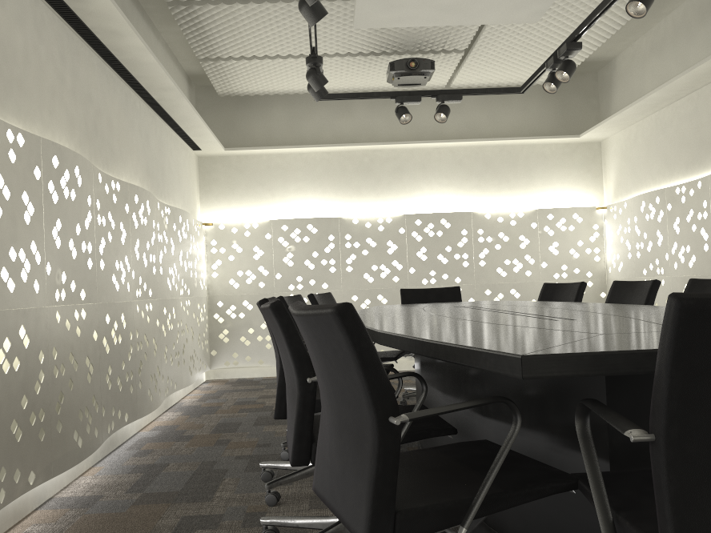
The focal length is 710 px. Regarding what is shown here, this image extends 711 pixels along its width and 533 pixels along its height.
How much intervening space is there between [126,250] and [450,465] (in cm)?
272

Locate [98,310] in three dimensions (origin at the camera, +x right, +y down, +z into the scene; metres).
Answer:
(-1.20, 0.21, 3.29)

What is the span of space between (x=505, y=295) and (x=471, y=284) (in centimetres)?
32

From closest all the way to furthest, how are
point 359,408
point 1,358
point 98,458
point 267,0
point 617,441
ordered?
point 359,408 < point 617,441 < point 1,358 < point 98,458 < point 267,0

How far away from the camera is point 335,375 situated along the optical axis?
1.38 meters

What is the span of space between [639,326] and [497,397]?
0.59m

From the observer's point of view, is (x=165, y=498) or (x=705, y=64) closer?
(x=165, y=498)

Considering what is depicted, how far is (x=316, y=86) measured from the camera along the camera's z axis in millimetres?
3926

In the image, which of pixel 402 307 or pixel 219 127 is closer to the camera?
pixel 402 307

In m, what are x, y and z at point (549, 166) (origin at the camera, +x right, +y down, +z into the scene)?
(1.79, -0.92, 6.56)

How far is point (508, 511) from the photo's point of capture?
192cm

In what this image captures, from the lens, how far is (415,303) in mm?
4820

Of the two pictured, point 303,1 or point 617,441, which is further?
point 303,1

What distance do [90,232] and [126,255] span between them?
0.55m

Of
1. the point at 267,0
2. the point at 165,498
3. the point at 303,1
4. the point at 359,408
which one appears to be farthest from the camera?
the point at 267,0

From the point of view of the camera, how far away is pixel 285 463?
9.35ft

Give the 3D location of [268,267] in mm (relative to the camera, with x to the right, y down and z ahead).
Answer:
(-770, 11, 6289)

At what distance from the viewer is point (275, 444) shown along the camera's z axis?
3593 mm

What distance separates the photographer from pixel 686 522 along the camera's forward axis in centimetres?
101

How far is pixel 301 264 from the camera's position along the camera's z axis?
6.31 meters

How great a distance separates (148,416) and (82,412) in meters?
1.37

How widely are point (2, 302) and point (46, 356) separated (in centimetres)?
43

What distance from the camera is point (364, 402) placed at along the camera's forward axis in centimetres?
130
